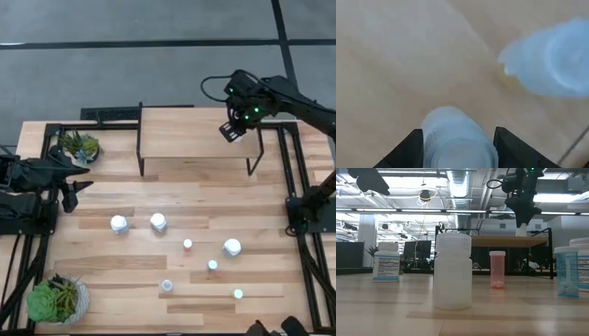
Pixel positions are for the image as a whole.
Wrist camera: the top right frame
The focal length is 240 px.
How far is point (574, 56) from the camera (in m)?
0.095
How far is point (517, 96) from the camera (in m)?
0.158
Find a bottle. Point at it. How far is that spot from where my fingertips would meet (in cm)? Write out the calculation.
Where the fingertips would meet: pixel (451, 142), depth ≈ 10.9 cm
Bottle: pixel (458, 166), depth ≈ 8.8 cm
Ahead = object depth - fingertip depth = 8.8 - 10.9 = -2.1 cm
Right of the fingertips ≈ 0.1 cm
Down from the fingertips ≈ 0.5 cm
Distance = √(ahead² + right² + down²) = √((-2.1)² + 0.1² + 0.5²) = 2.2 cm
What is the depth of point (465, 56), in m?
0.155
